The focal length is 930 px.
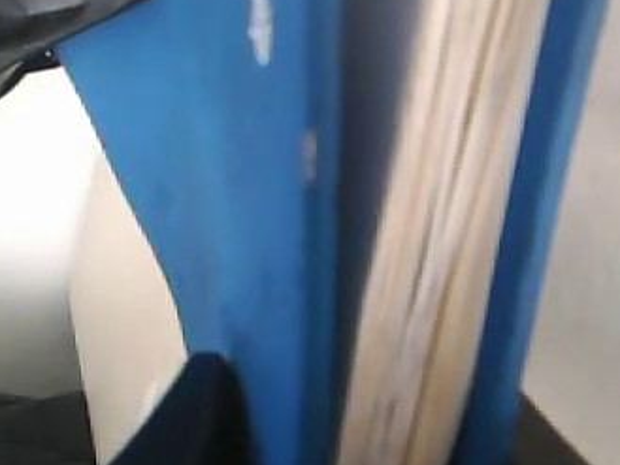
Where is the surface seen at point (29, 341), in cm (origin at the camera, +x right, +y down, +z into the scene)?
(-27.7, 10.7, 94.3)

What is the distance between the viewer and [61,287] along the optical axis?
93.7 cm

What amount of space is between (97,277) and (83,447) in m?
0.160

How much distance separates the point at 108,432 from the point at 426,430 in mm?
571

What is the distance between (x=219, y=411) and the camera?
0.101 m

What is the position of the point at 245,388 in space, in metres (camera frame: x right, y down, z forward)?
(-0.007, 0.017, 0.105)

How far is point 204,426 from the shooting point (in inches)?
3.82

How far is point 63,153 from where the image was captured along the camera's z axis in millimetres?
899

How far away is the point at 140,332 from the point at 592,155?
0.433m

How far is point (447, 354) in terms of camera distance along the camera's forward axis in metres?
0.078

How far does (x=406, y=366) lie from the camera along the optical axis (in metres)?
0.078

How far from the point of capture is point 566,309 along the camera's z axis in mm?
197

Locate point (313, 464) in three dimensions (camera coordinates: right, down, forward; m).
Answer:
(0.000, 0.021, 0.087)

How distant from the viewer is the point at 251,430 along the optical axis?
10.2cm

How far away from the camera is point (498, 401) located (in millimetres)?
82
